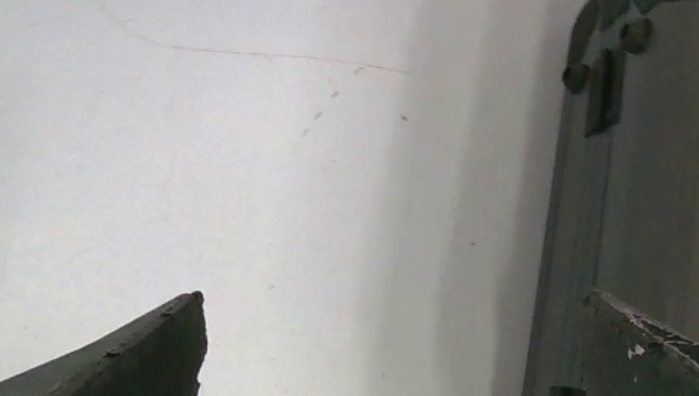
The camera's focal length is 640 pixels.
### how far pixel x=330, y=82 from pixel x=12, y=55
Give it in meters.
Estimated: 0.148 meters.

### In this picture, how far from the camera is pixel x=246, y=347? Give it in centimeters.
30.2 centimeters from the camera.

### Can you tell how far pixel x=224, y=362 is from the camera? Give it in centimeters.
I'd estimate 29.8 centimeters.

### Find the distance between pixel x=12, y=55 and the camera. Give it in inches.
Pixel x=12, y=55 sits about 12.0 inches away.

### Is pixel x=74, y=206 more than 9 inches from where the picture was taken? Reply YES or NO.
YES.

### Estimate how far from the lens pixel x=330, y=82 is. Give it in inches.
13.3 inches, roughly.

